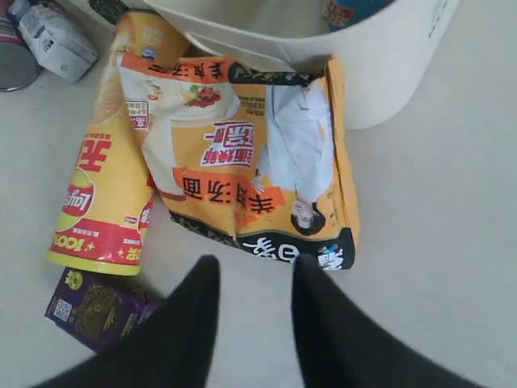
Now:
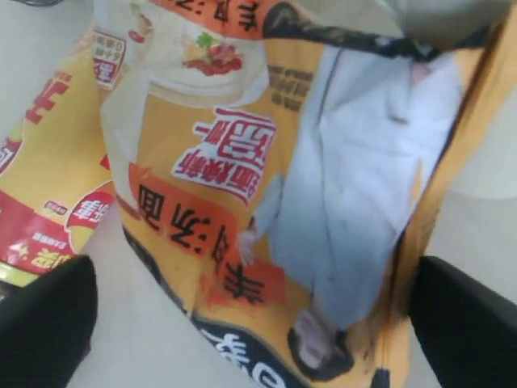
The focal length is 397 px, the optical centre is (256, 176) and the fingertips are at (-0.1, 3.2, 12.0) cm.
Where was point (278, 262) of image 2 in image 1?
[276, 184]
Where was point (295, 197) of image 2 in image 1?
[274, 153]
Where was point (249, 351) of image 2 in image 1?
[273, 242]
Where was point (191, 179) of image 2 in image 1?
[212, 164]
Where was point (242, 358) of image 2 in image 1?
[270, 249]
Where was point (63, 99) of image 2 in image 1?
[111, 151]
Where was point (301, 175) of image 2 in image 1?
[274, 142]
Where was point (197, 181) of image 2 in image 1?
[216, 164]
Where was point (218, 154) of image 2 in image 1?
[224, 147]
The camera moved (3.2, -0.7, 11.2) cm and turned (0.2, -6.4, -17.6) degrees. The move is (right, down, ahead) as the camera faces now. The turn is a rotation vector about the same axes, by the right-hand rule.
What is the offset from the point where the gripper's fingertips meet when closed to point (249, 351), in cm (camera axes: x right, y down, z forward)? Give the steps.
Same point in image 1: (273, 242)
Lens distortion: small
Corrected for the turn = (273, 242) rotated by (-0.2, 6.4, 17.6) degrees = (296, 253)
Disparity in y = 253 - 351 = -98 px
Pixels from centre = 253 - 176 = 77 px
Depth = (focal length * move down - pixels from centre * move ahead) / disparity = (397 * (-0.7) - 77 * 11.2) / (-98) = (-277.9 - 862.4) / (-98) = -1140.3 / (-98) = 11.6 cm
Right of the camera = (x - centre x) * depth / focal length = (249 - 256) * 11.6 / 397 = -0.2 cm
Down from the camera = (y - centre y) * depth / focal length = (351 - 176) * 11.6 / 397 = 5.1 cm
Offset = (right, down, depth) - fingertips = (-0.2, 5.1, 11.6) - (-0.1, 3.2, 12.0) = (-0.1, 1.9, -0.4) cm
Between the fingers? maybe
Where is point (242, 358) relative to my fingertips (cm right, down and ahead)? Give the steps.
Same point in image 1: (270, 249)
Lens distortion: small
Corrected for the turn = (270, 249) rotated by (-0.2, 6.4, 17.6) degrees = (291, 259)
Disparity in y = 259 - 358 = -99 px
Pixels from centre = 259 - 176 = 83 px
Depth = (focal length * move down - pixels from centre * move ahead) / disparity = (397 * (-0.7) - 83 * 11.2) / (-99) = (-277.9 - 929.6) / (-99) = -1207.5 / (-99) = 12.2 cm
Right of the camera = (x - centre x) * depth / focal length = (242 - 256) * 12.2 / 397 = -0.4 cm
Down from the camera = (y - centre y) * depth / focal length = (358 - 176) * 12.2 / 397 = 5.6 cm
Offset = (right, down, depth) - fingertips = (-0.4, 5.6, 12.2) - (-0.1, 3.2, 12.0) = (-0.3, 2.4, 0.2) cm
Between the fingers? no
